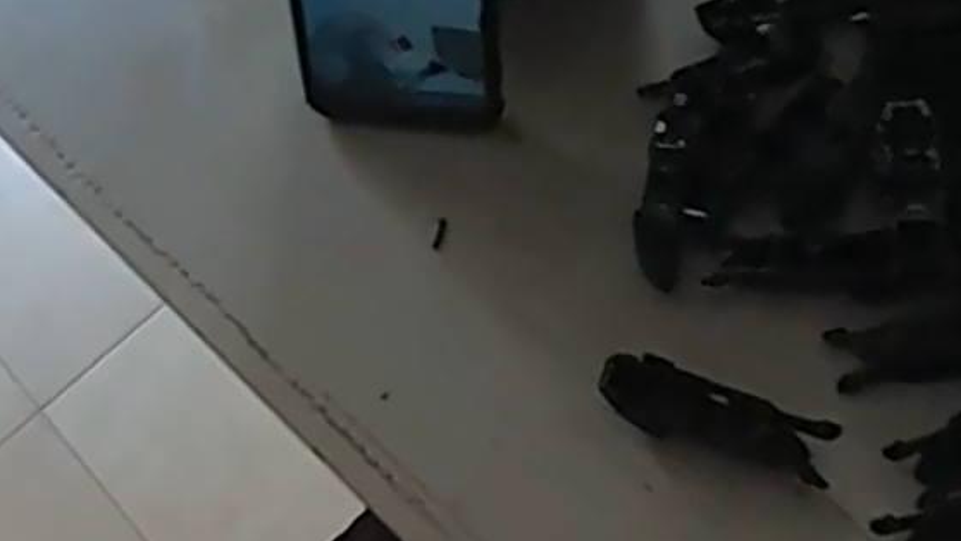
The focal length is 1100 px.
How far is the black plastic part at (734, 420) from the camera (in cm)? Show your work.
Endpoints: (600, 394), (827, 481)
Physical size ≈ 7.7 cm
Apparent size = √((827 - 600)² + (481 - 394)²) = 243 px
Distance = focal length · physical size / apparent size = 1100 · 7.7 / 243 = 34.9 cm
